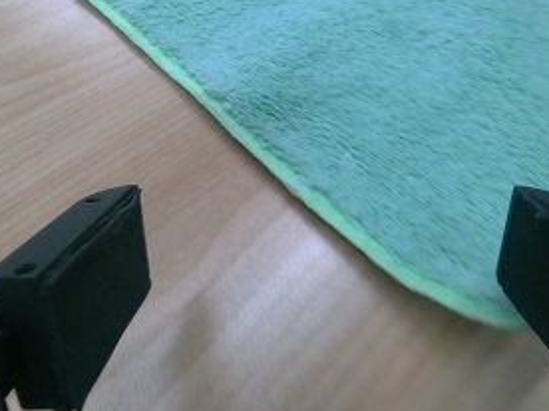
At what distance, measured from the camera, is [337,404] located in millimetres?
112

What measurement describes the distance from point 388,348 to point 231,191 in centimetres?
6.9

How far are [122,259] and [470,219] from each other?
4.11 inches

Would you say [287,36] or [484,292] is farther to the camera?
[287,36]

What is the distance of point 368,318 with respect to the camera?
0.400 ft

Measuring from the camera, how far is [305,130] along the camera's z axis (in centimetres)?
15.5

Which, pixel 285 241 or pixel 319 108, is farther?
pixel 319 108

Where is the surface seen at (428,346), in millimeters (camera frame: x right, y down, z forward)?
(43, 39, 117)

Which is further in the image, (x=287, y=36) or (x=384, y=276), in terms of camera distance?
(x=287, y=36)

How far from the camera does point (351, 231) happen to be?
0.442 feet

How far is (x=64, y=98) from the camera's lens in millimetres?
167

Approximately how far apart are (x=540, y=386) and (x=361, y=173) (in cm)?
8.0

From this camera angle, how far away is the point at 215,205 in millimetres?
142

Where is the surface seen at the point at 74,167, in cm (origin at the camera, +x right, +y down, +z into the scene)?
(-6.8, -1.3, 15.1)

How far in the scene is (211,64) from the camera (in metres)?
0.170

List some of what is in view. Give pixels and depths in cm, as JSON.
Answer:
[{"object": "cloth", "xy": [430, 96], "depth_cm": 15.9}]

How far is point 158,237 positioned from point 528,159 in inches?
4.98

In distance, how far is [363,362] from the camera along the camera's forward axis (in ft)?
0.382
